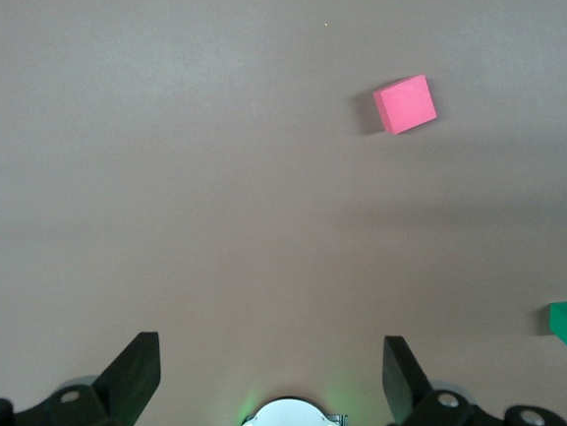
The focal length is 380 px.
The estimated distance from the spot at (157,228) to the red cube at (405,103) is 424 mm.
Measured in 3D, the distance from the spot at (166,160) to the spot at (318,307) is 346 mm.
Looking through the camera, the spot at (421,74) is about 532 mm away.
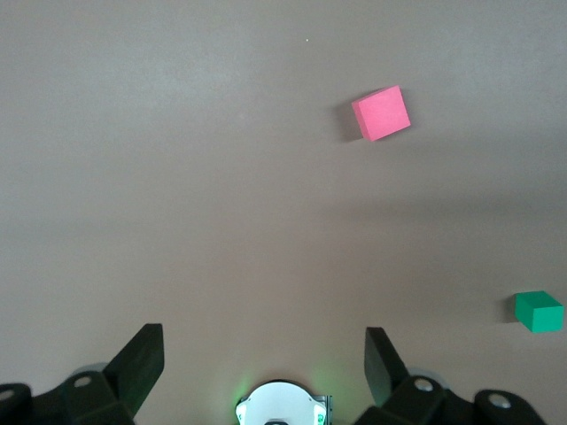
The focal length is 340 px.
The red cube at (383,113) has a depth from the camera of 482 mm.
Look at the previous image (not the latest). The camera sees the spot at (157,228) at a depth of 629 mm.
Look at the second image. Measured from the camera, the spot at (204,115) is 549 mm away.
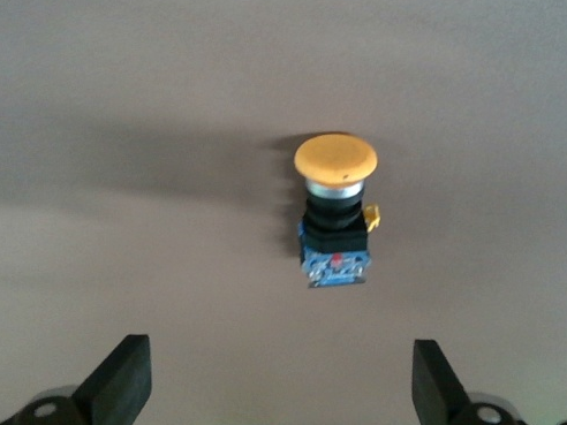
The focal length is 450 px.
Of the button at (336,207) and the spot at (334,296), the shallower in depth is the button at (336,207).
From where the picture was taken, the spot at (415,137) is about 227 mm away.
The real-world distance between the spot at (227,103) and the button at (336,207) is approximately 72 mm.
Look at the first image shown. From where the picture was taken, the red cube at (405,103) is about 491 mm away.
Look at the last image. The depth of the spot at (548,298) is 300 mm.
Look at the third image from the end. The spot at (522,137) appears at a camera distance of 547 mm.
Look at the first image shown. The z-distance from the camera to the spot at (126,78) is 564 mm.
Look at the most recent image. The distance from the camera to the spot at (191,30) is 194 mm.
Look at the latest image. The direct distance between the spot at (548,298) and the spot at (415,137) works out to 169 mm.
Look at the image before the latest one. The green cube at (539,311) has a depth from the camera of 580 mm.
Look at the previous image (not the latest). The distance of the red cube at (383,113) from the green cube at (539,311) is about 439 mm.
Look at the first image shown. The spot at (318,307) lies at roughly 650 mm from the camera.
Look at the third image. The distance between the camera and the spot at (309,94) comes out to 212 mm.
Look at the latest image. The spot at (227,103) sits 213 mm from the camera.
